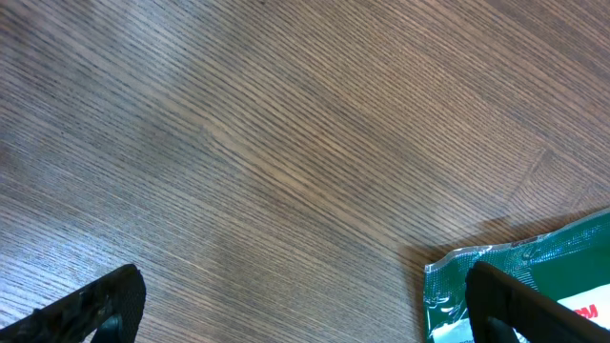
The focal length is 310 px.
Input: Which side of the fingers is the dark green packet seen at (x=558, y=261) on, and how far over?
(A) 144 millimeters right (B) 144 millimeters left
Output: A
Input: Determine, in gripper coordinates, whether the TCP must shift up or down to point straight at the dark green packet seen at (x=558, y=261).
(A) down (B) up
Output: A
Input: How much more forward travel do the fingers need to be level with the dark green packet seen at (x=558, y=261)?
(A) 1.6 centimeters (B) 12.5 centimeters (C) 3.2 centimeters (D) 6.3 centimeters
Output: D
